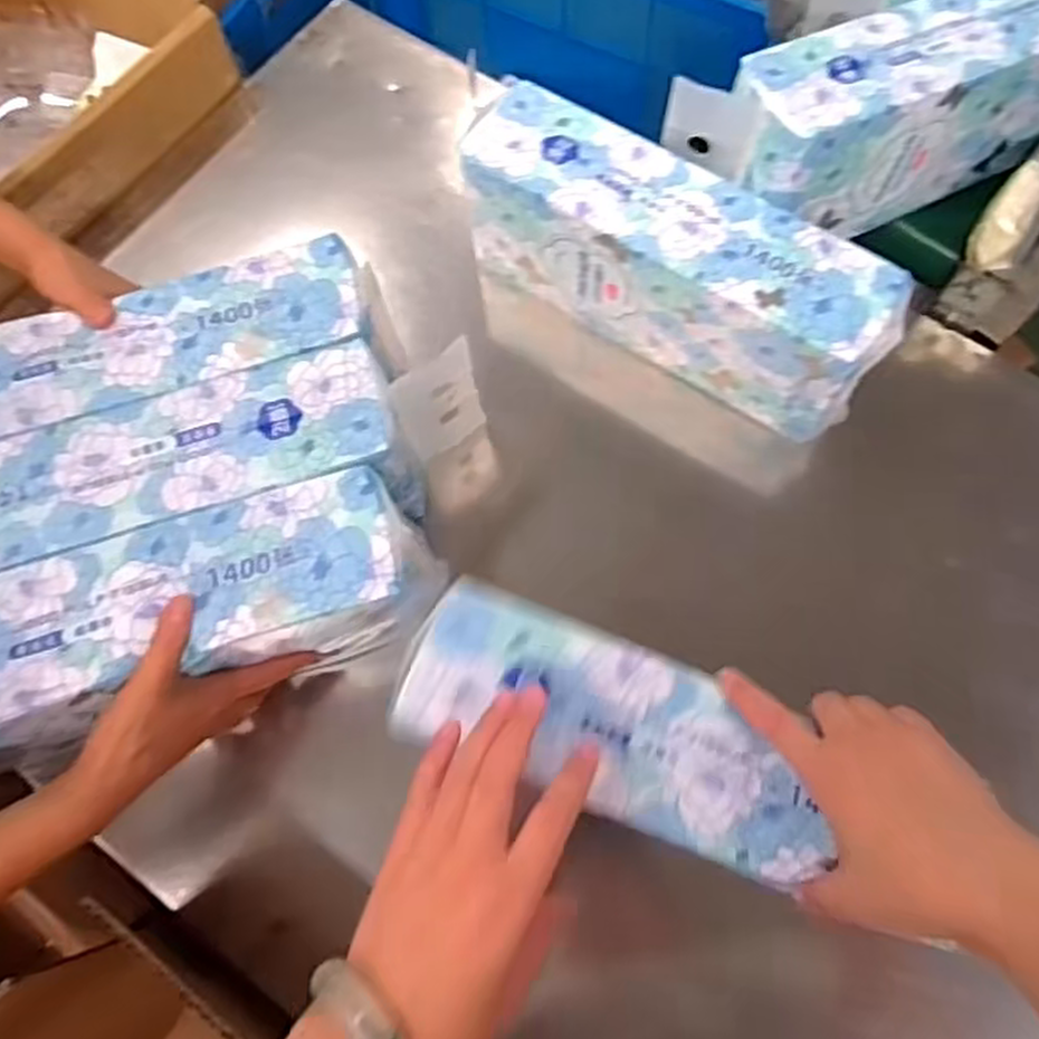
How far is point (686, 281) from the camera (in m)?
0.647
